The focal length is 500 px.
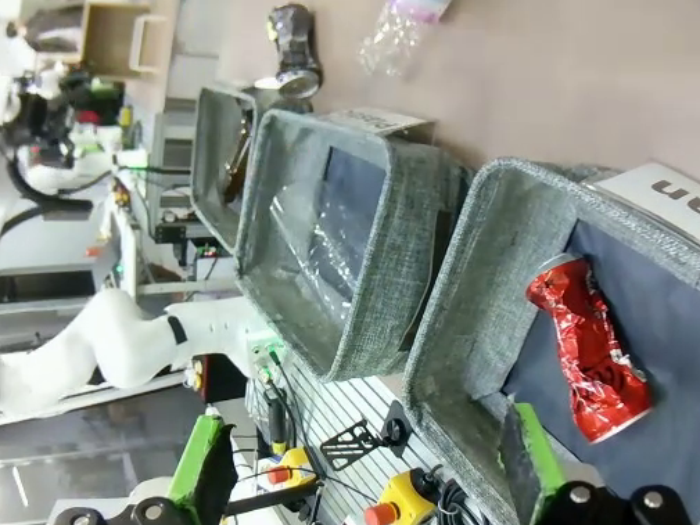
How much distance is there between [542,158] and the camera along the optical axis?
0.372 metres

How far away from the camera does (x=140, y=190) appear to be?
2.331 meters

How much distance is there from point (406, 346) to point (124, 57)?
93.26 inches

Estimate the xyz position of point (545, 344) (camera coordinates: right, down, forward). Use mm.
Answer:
(152, 63, 370)

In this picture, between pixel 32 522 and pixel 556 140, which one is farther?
pixel 32 522

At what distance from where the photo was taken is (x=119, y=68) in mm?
2195

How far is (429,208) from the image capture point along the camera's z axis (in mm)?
405

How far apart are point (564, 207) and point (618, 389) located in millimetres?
137

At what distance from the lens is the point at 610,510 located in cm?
9.0

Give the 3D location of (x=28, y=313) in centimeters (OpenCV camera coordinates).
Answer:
(-338.6, 50.4, 455.1)

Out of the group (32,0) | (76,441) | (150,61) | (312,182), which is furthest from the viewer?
(32,0)

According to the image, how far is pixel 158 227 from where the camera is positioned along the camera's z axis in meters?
2.355

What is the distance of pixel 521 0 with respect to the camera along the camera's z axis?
36.9cm

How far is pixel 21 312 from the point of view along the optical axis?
178.78 inches

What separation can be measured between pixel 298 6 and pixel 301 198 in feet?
0.885

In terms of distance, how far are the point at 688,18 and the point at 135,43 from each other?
2449 millimetres

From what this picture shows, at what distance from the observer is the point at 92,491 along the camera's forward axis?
307.4 cm

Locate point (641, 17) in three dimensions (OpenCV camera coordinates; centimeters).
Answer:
(20.2, -17.4, 28.3)

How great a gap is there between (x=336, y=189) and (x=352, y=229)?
0.192ft

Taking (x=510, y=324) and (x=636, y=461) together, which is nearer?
(x=636, y=461)

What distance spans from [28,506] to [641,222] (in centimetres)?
377.8

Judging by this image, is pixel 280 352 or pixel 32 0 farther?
pixel 32 0

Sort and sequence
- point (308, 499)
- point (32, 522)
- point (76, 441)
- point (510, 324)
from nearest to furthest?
point (510, 324) < point (308, 499) < point (32, 522) < point (76, 441)
